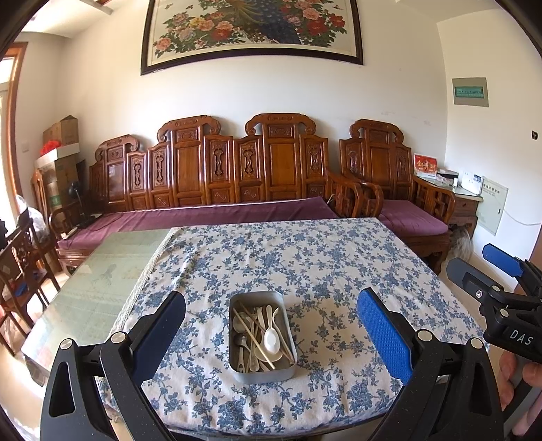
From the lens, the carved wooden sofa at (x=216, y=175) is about 154 centimetres away.
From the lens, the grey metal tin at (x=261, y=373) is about 29 centimetres away.
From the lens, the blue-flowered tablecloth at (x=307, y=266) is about 66 centimetres away.
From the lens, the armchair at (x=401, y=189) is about 159 centimetres away.
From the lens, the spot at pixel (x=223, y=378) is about 32 centimetres away.
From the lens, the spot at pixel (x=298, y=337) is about 42 centimetres away.
